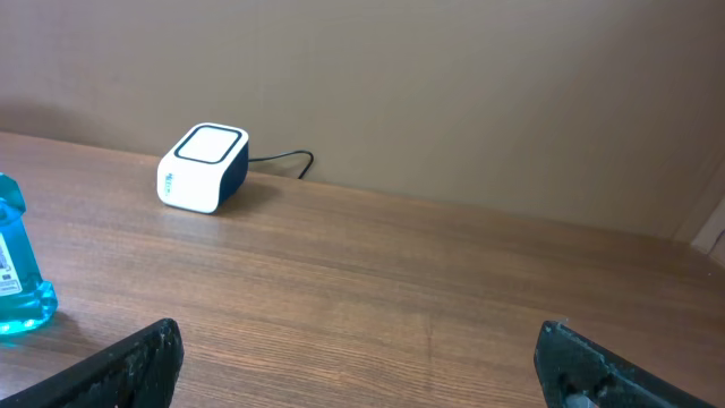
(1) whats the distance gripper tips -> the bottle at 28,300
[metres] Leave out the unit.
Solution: 0.324
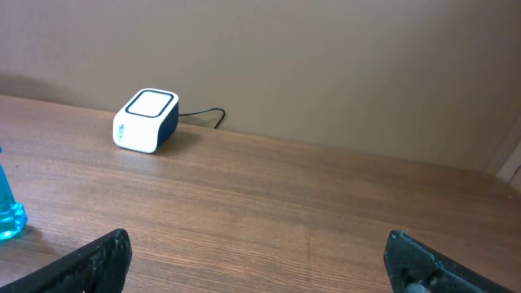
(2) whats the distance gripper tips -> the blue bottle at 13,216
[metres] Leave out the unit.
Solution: 0.328
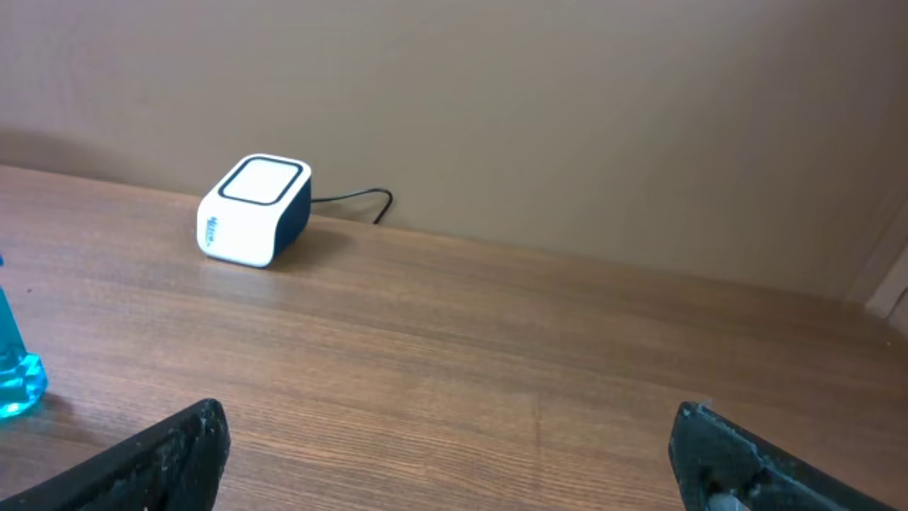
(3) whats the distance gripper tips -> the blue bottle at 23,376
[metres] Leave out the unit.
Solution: 0.328
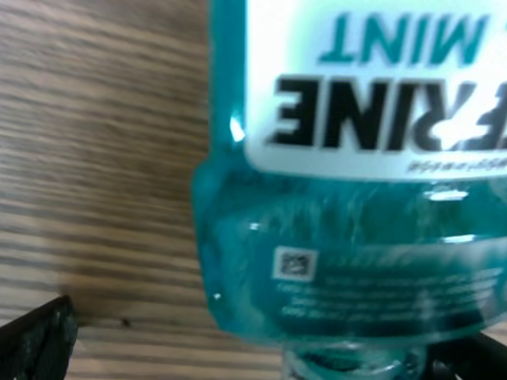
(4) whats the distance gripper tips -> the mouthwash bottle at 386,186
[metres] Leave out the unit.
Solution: 0.057
